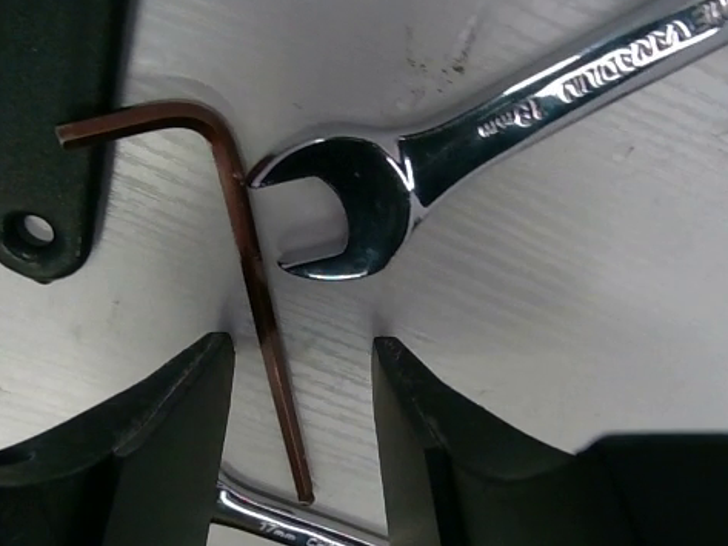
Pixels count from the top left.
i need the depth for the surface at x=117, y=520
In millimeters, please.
Roughly 69 millimeters.
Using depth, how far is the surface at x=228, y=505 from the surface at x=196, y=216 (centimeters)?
Just about 9.6 centimeters.
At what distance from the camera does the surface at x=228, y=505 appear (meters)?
Depth: 0.178 meters.
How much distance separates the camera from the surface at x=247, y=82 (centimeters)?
Approximately 11.3 centimeters.
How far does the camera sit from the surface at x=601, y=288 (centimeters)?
Looks like 14.5 centimeters.
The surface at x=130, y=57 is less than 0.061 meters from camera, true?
no
